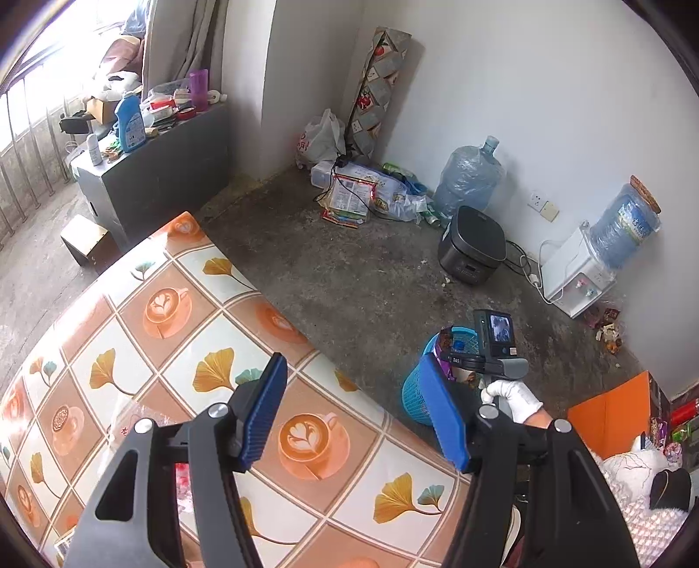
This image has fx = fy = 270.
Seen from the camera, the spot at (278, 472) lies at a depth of 18.5 cm.
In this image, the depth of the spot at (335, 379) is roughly 25.3 cm.
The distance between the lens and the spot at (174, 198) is 78.0 cm.
